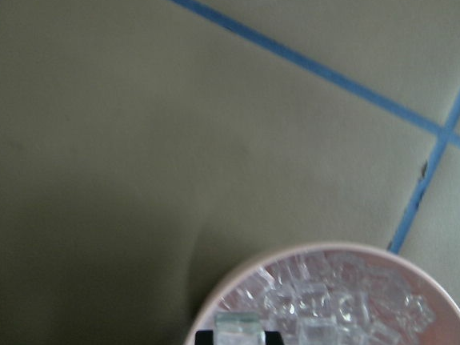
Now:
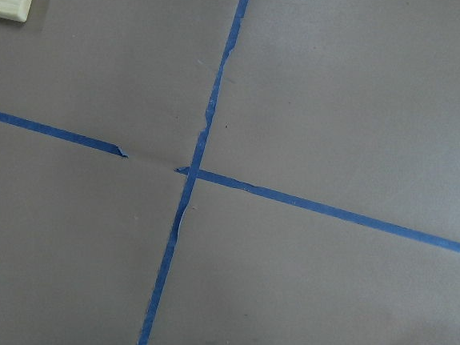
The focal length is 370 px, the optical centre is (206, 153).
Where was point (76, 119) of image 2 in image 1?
out of view
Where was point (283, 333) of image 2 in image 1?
[112, 147]
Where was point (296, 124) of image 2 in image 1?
out of view
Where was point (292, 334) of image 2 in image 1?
[122, 151]
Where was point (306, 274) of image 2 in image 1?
[152, 80]
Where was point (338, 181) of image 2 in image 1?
out of view
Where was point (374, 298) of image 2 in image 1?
[231, 125]
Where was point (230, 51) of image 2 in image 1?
out of view
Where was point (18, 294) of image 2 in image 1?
out of view
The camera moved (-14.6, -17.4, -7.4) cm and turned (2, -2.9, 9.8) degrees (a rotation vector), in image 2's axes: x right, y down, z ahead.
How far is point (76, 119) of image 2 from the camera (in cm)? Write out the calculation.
Match in image 1: out of view, so can't triangulate
Depth by eye: about 40.5 cm
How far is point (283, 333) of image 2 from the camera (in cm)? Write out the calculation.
Match in image 1: (112, 147)
Lens distortion: small
Without the rotation = (112, 147) rotated by (-2, 2.9, -9.8) degrees = (133, 174)
Shift in y = 174 - 333 = -159 px
Pixels from centre = 174 - 153 = 21 px
Depth = (focal length * move down - pixels from centre * move ahead) / shift = (370 * (-17.4) - 21 * (-7.4)) / (-159) = (-6438 - (-155.4)) / (-159) = -6282.6 / (-159) = 39.5 cm
